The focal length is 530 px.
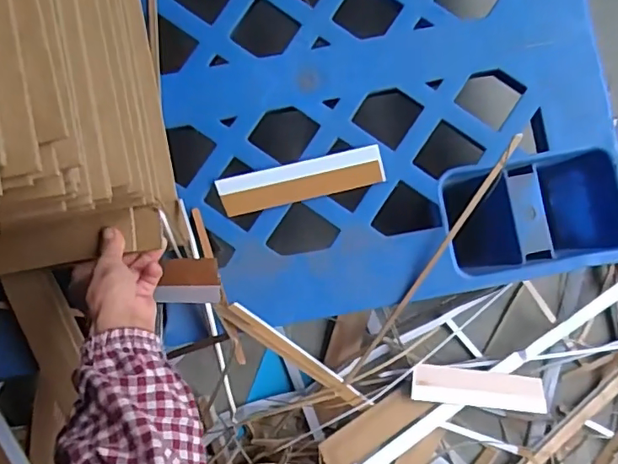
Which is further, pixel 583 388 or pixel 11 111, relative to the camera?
pixel 583 388

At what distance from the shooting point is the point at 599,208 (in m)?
0.616

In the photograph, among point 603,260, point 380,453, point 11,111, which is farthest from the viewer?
point 380,453

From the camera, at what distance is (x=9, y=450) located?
0.642 m

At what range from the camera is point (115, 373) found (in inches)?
14.63

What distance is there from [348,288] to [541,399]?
31.2 centimetres

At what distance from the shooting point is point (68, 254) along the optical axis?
500 millimetres

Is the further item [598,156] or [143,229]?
[598,156]

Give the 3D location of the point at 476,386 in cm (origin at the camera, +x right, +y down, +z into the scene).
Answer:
(21.3, 19.6, 66.7)

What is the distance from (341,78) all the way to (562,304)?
426 mm

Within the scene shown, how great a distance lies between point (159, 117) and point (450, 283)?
0.364 meters

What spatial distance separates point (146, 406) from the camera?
1.180 ft

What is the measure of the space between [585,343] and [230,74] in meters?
0.570

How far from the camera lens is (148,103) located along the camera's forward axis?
55.0 cm

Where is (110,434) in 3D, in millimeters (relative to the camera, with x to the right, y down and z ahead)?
(-125, 127, 330)

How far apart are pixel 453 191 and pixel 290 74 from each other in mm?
223

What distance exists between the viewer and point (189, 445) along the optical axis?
0.365 meters

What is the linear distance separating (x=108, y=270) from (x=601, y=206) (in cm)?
53.9

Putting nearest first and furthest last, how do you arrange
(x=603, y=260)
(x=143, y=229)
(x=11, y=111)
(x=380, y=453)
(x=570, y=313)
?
(x=11, y=111) < (x=143, y=229) < (x=603, y=260) < (x=380, y=453) < (x=570, y=313)

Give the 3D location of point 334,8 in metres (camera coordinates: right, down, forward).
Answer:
(0.028, -0.248, 0.583)

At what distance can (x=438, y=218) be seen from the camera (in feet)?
1.900

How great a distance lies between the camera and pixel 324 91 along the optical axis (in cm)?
58.5

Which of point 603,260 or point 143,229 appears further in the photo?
point 603,260
